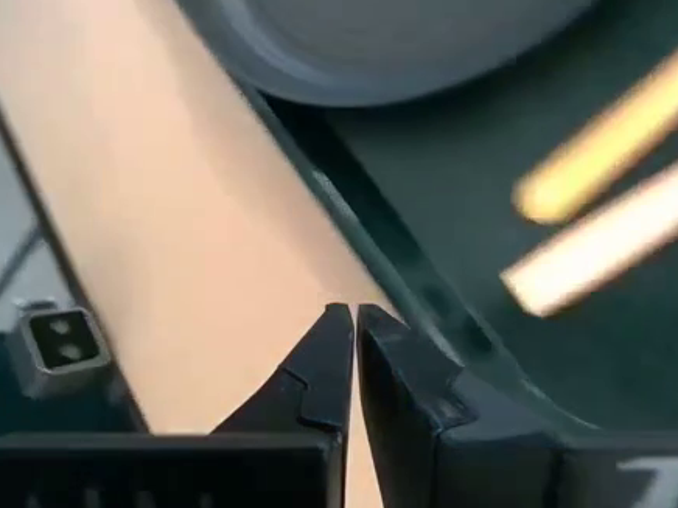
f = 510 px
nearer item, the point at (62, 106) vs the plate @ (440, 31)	plate @ (440, 31)
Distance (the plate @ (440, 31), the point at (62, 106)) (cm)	30
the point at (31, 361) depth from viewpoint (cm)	30
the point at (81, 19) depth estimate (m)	0.36
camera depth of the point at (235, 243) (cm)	30
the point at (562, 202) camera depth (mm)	200
